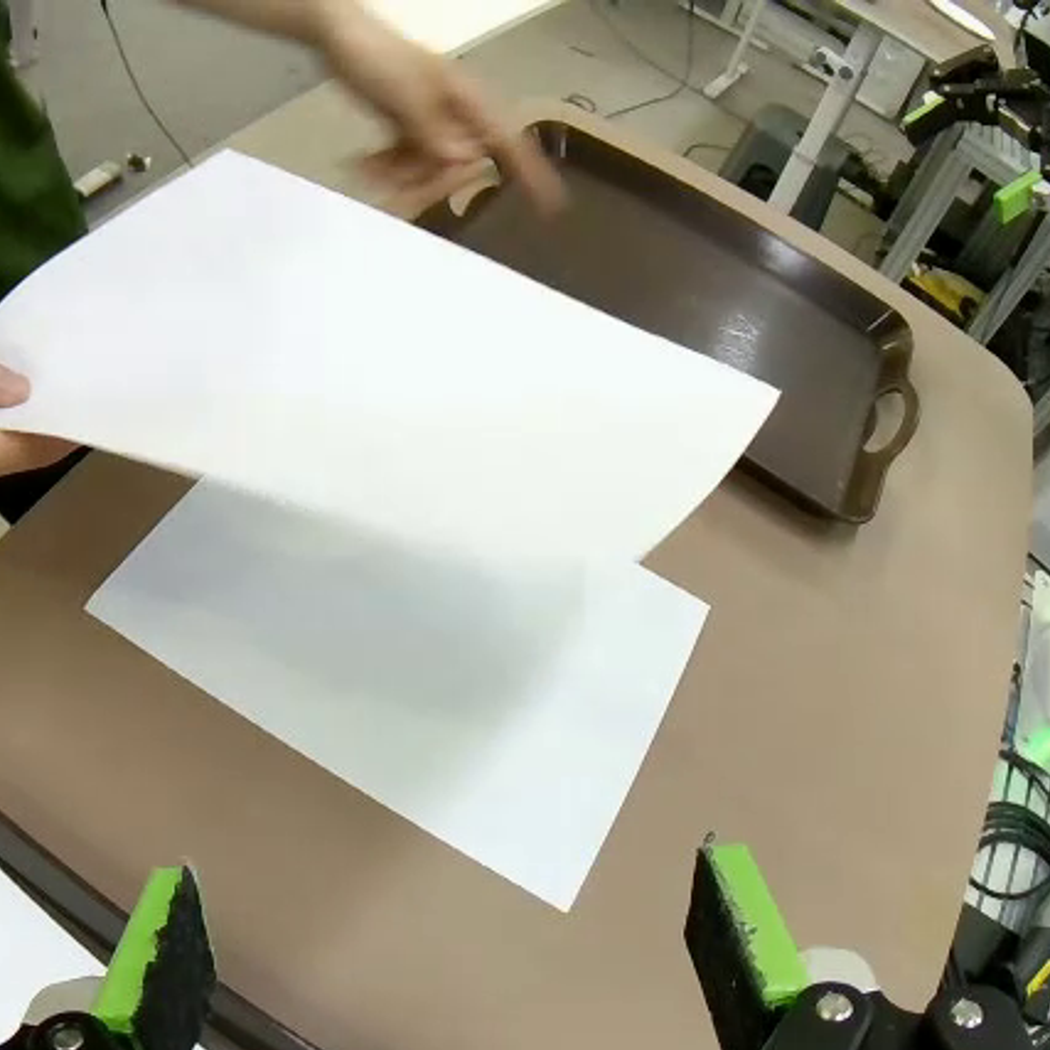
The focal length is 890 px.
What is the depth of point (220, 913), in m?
0.392
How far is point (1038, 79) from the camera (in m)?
0.392
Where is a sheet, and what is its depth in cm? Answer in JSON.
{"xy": [488, 699], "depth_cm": 46.8}
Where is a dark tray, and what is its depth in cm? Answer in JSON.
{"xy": [645, 247], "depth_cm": 68.4}
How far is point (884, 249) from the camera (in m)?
2.072
